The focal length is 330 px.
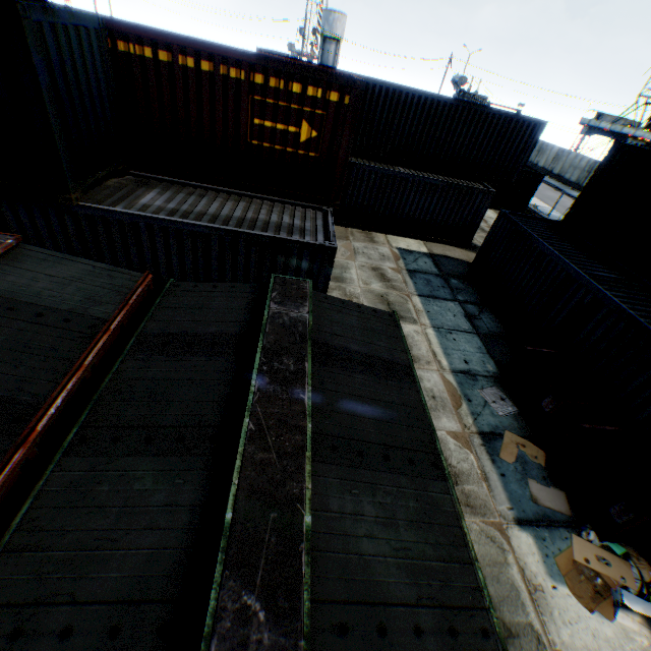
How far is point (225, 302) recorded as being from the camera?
410 centimetres

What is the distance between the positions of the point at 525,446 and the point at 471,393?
5.63ft

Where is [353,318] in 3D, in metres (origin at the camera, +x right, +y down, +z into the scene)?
(0.38, -0.09, 4.38)

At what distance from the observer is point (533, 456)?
7723mm

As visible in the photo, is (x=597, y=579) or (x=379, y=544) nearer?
(x=379, y=544)

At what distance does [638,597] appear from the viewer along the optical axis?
217 inches

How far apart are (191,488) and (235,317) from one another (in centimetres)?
199

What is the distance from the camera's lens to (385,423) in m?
3.19

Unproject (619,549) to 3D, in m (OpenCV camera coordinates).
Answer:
(5.77, 4.40, 6.38)

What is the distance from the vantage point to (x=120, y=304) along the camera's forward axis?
12.7 feet

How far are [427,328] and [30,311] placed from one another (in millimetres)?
10008

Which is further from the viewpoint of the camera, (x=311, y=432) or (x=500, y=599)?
(x=500, y=599)

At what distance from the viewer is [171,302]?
13.3 ft

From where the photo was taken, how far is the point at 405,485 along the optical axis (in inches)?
108

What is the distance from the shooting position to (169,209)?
24.8 ft

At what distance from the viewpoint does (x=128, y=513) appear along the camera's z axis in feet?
7.22

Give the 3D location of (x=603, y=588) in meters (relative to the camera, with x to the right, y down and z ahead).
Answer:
(4.95, 4.68, 5.79)

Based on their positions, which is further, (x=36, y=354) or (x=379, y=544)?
(x=36, y=354)

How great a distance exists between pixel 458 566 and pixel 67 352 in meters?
3.90

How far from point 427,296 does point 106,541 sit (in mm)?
12091

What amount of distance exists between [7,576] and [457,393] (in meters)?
8.84

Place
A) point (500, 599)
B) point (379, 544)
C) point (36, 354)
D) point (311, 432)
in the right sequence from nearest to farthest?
point (379, 544) → point (311, 432) → point (36, 354) → point (500, 599)

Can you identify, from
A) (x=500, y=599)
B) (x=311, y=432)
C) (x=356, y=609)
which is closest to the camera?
(x=356, y=609)
